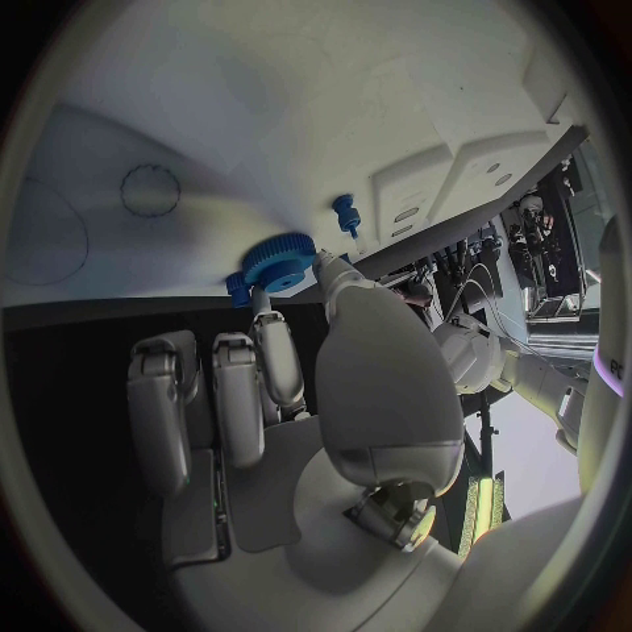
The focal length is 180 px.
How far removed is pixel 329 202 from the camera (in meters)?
0.102

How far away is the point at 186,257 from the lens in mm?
89

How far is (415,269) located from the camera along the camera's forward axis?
4.529ft

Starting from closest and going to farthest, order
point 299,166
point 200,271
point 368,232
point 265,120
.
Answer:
point 265,120 < point 299,166 < point 200,271 < point 368,232

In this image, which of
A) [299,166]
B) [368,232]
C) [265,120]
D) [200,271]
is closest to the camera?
[265,120]

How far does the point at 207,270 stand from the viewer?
115 mm

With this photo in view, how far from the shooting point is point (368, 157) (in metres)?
0.074

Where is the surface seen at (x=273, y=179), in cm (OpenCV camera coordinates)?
(-1.7, -4.9, 7.0)

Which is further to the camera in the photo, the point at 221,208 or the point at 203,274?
the point at 203,274

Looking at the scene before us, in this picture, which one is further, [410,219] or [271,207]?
[410,219]

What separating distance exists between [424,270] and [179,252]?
1.501 meters

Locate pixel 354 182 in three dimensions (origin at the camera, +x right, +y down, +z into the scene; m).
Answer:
(0.025, -0.062, 0.090)

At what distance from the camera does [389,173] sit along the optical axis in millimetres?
85

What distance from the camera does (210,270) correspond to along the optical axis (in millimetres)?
116

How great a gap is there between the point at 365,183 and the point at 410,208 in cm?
5.9

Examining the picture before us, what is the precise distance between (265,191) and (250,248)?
0.155ft

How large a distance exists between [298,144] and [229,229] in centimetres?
5.3

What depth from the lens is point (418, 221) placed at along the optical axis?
0.160 metres

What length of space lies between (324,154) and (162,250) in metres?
0.090

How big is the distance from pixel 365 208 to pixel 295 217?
0.184ft

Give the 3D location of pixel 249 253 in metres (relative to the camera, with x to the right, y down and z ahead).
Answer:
(-0.045, -0.036, 0.121)

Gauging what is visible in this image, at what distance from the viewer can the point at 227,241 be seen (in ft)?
0.316

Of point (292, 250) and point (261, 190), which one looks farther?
point (292, 250)
